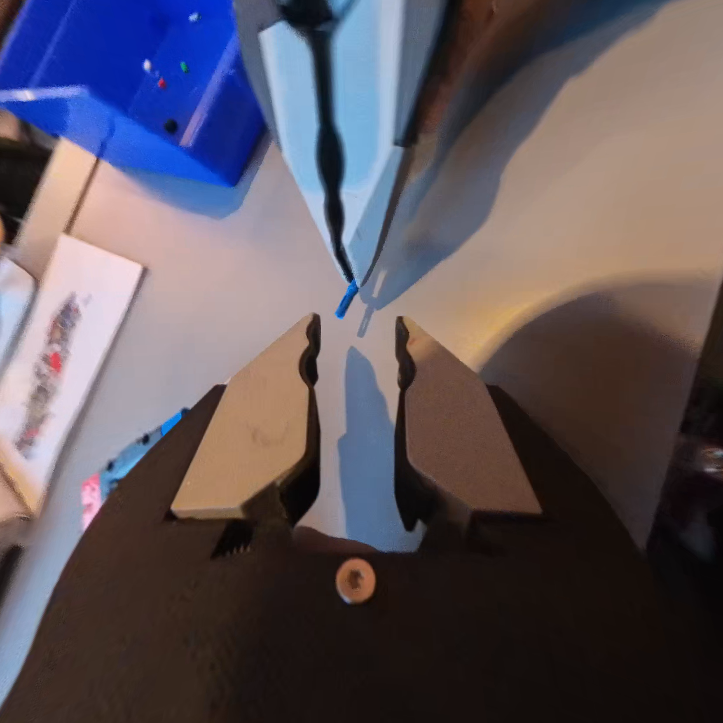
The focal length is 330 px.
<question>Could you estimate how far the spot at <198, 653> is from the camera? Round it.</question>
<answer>4 centimetres</answer>
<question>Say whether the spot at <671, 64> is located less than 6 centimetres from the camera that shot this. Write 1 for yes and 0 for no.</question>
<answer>0</answer>
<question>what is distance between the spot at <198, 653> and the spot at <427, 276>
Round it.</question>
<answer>16 centimetres</answer>
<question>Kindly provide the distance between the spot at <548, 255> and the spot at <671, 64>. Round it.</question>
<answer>10 centimetres</answer>
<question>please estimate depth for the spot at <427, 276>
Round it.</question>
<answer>17 centimetres</answer>
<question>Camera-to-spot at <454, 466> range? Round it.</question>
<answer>7 centimetres</answer>
